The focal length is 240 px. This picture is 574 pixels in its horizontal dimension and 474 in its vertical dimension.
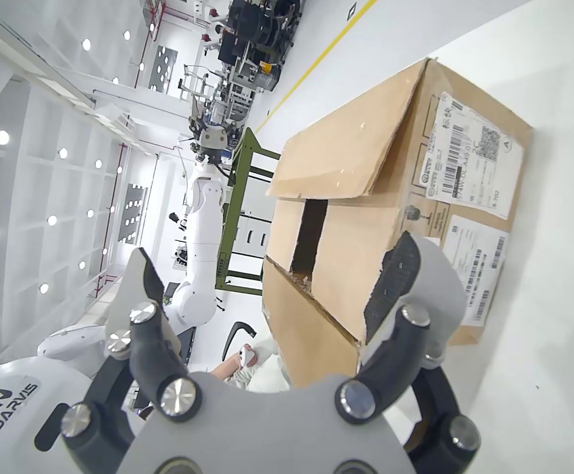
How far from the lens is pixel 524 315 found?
0.218 m

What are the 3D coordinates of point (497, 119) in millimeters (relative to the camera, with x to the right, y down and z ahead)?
(191, -106, 204)

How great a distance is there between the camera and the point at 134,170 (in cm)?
636.6

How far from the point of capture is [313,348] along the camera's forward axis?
0.266 m

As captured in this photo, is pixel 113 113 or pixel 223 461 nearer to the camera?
pixel 223 461

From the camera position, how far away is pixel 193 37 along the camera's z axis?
5.797 meters

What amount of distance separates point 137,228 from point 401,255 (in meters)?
7.753

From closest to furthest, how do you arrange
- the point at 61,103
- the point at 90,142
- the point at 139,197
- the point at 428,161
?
the point at 428,161 < the point at 61,103 < the point at 90,142 < the point at 139,197

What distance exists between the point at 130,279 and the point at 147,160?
25.472 ft

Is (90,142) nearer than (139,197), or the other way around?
(90,142)

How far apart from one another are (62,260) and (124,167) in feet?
9.506

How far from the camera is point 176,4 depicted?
545.8 cm

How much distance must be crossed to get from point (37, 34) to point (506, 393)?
601.7 centimetres

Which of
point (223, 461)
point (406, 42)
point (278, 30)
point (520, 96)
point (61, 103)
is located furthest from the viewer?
point (61, 103)

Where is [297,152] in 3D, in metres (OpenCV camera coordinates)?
(0.015, -0.137, 0.384)

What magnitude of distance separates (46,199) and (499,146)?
659.5cm

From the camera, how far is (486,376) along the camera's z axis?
23.8 cm

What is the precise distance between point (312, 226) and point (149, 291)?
0.944 feet

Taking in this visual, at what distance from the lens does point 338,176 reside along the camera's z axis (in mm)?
240

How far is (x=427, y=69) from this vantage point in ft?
0.567

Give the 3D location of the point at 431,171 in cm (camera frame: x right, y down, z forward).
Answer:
(11.6, -5.3, 19.0)

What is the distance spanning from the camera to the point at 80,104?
4.277 metres

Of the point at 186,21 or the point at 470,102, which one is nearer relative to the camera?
the point at 470,102
